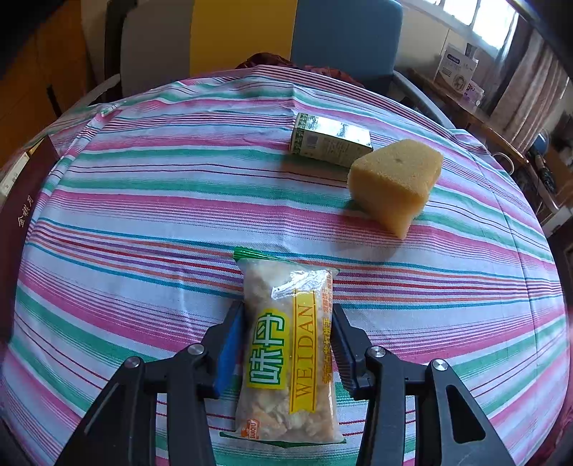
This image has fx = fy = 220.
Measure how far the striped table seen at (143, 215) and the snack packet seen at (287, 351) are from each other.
About 5.5 in.
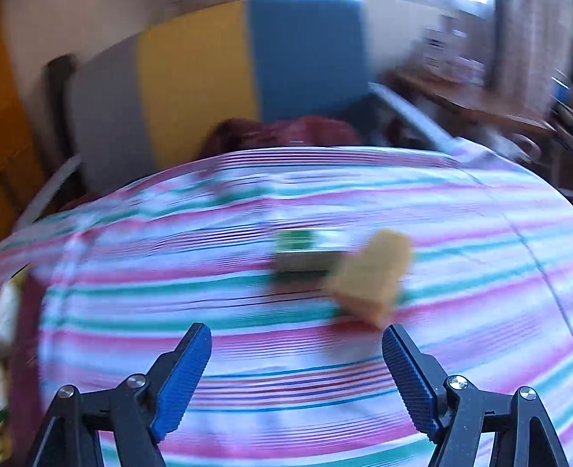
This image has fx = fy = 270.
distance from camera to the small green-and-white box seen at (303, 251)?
9.7 in from the camera.
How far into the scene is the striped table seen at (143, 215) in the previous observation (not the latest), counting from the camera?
It's 5.6 in away.
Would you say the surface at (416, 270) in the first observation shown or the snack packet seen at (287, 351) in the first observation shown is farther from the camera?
The surface at (416, 270) in the first observation shown.
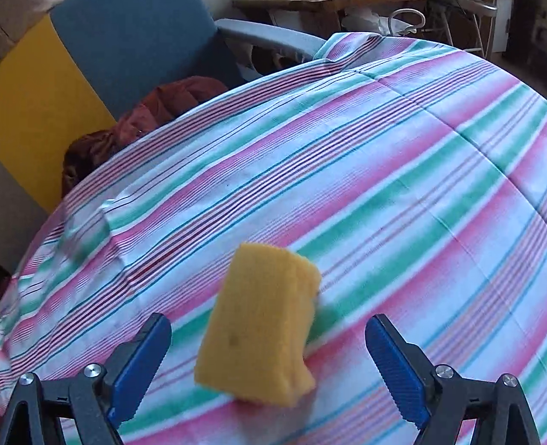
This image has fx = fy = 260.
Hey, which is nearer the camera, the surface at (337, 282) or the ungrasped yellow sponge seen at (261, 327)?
The ungrasped yellow sponge seen at (261, 327), by the look of it.
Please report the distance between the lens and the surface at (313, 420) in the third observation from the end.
That's 3.1 in.
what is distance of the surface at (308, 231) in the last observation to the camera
It's about 7.3 in away.
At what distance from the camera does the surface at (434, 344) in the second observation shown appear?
I'd say 7.5 in.
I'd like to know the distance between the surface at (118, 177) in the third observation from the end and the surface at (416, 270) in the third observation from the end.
About 10.8 in apart.
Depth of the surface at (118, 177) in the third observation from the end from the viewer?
It's 6.3 in away.
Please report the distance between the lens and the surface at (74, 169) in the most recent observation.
I'd say 15.1 in.
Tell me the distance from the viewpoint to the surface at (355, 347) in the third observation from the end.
The camera is 3.1 in from the surface at (355, 347) in the third observation from the end.
